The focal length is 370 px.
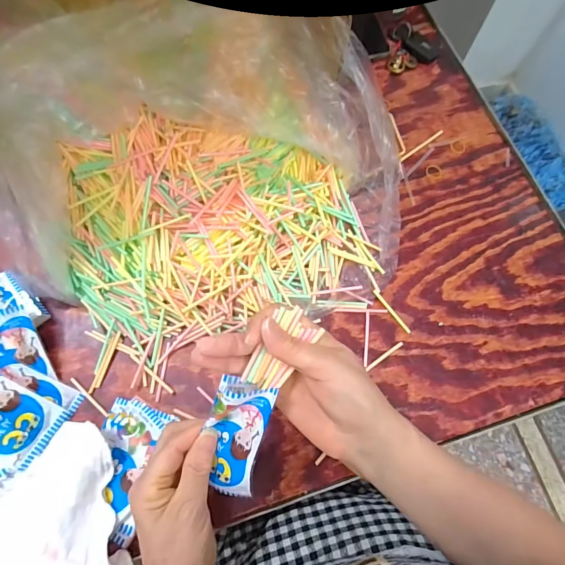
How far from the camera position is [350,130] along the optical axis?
1.464 feet

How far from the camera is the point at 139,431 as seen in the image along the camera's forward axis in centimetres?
35.9

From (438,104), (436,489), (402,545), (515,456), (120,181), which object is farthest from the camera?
(515,456)

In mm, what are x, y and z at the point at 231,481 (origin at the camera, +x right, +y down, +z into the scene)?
(-39, 153, 285)

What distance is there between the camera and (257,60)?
0.400 meters

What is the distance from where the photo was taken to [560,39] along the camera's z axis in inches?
43.15

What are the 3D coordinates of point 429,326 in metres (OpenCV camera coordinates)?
(0.170, 0.051, 0.428)

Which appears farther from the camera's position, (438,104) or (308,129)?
(438,104)

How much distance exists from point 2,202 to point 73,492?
0.274 meters

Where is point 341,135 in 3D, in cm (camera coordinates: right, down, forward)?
(7.0, -17.2, 43.5)

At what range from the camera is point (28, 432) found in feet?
1.186

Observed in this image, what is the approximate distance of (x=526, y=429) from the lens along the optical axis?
0.982 meters

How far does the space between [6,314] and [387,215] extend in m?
0.421

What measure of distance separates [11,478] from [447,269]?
515 millimetres

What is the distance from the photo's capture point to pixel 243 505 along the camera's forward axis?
354 mm

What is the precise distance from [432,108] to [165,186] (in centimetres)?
39.3

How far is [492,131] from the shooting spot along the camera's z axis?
52.4cm

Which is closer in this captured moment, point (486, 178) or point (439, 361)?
point (439, 361)

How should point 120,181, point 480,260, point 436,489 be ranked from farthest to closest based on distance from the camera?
1. point 480,260
2. point 120,181
3. point 436,489

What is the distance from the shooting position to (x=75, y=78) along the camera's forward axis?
382mm

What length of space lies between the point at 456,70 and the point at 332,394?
0.546 metres

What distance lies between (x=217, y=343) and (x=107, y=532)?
0.665 feet

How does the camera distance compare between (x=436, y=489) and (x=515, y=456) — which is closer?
(x=436, y=489)
